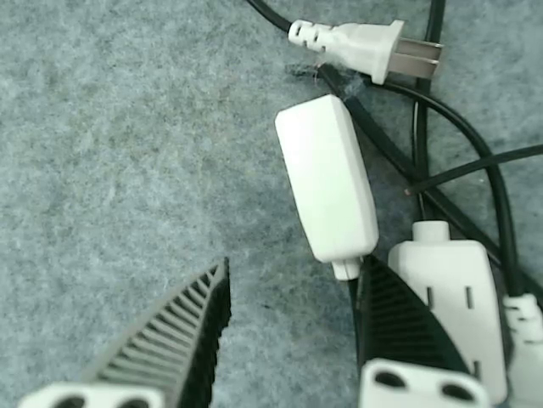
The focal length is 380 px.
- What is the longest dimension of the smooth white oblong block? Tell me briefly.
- About 2.3 in, I think.
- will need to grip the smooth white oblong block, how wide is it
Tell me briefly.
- I'd say 0.9 in.
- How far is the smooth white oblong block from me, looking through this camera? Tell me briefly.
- Approximately 4.6 in.
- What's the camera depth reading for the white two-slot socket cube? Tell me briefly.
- Roughly 4.7 in.
